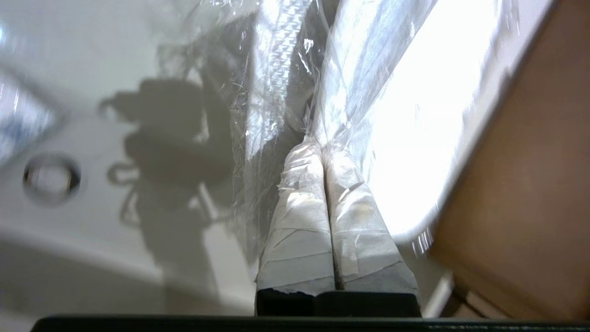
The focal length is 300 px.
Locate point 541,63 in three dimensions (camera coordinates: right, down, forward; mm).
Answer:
(274, -113, 330)

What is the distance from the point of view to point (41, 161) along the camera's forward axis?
40.1 cm

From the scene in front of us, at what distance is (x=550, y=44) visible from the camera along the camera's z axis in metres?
0.33

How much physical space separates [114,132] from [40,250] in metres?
0.21

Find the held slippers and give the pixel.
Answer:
[276, 69]

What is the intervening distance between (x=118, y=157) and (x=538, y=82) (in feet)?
1.78

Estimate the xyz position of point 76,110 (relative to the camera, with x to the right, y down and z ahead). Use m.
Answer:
(-0.304, -0.074, 0.402)

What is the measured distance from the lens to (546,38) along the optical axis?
33.0 centimetres

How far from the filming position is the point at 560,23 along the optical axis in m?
0.33

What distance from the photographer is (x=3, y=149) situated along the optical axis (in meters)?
0.36

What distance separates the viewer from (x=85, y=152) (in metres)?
0.41

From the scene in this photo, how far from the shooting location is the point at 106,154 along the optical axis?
1.377ft

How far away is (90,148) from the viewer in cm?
41.4
